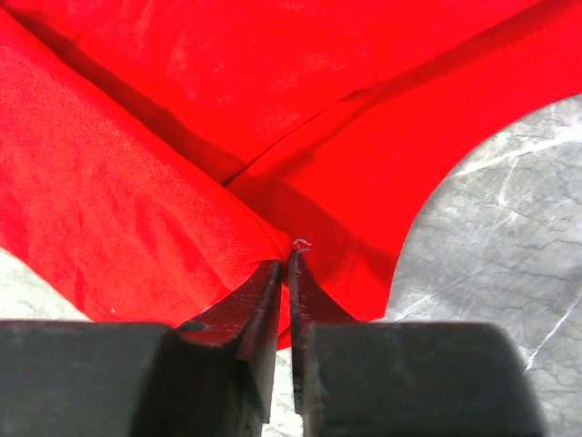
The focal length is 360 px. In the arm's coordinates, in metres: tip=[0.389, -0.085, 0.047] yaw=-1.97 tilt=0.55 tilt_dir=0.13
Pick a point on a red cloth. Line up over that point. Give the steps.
Red cloth: pixel (183, 137)
Going straight down, the gripper lands at: (305, 232)
Gap right in the picture ≈ -0.066 m
Gap up in the picture ≈ 0.041 m
Picture right, in the arm's axes = (cos(yaw), sin(yaw)) = (cos(-1.97), sin(-1.97)) = (-0.389, -0.921)
Picture up, in the arm's axes = (-sin(yaw), cos(yaw)) = (0.921, -0.389)
Move = gap right × picture right + gap up × picture up = -0.066 × (-0.389, -0.921) + 0.041 × (0.921, -0.389) = (0.063, 0.045) m
Target = tip + move = (0.389, -0.085) + (0.063, 0.045) = (0.452, -0.040) m
Distance to move = √(0.063² + 0.045²) = 0.077 m
Lined up before moving (within 0.02 m)? 0.077 ≥ 0.02, so no
